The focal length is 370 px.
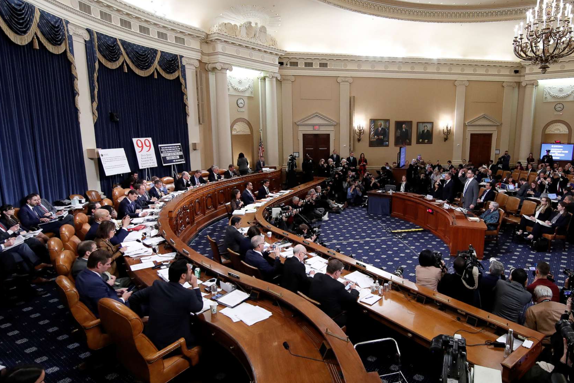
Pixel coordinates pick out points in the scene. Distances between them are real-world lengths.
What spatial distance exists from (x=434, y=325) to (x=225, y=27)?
12.1 metres

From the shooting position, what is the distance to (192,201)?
898 centimetres

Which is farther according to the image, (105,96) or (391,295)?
(105,96)

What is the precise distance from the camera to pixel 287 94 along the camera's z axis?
15417 millimetres

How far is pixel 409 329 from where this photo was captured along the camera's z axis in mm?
3161

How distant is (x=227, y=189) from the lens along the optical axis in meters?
11.0

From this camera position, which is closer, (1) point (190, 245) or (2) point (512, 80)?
(1) point (190, 245)

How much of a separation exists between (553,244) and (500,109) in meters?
10.9

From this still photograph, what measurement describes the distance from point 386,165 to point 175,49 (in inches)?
330

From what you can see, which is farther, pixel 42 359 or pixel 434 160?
pixel 434 160

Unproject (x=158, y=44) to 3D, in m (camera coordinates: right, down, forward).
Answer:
(-3.65, -4.31, 11.47)

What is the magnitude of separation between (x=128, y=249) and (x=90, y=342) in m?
1.80

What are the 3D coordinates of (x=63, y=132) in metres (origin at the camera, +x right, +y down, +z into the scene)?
(-4.79, -1.31, 8.88)

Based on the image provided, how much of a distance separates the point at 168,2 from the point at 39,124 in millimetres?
5358

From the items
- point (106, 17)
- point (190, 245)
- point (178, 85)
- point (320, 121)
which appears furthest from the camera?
point (320, 121)

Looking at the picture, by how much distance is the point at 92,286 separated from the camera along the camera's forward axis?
12.6 ft

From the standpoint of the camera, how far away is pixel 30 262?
5767 millimetres

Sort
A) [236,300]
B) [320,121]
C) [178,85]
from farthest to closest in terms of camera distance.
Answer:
[320,121]
[178,85]
[236,300]

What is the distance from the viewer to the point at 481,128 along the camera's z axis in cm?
1633

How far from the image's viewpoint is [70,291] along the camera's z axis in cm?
367

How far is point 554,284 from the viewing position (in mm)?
3550

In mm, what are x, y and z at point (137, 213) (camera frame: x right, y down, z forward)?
(-2920, 436, 7936)

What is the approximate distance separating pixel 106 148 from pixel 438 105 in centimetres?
1324
